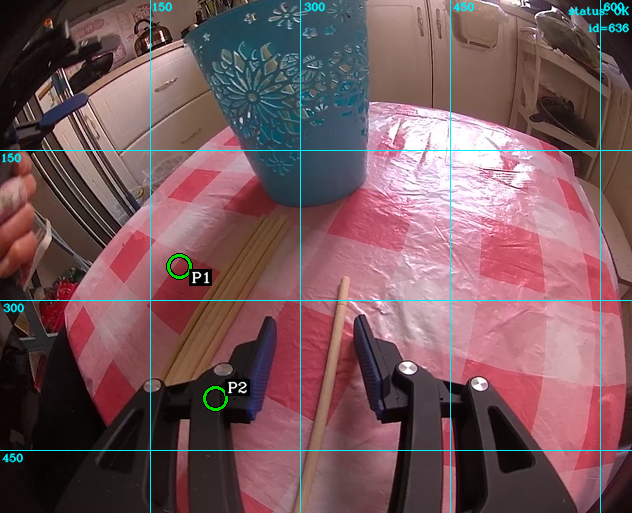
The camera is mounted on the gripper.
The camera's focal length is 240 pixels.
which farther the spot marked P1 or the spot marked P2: The spot marked P1
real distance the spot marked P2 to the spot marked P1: 148 millimetres
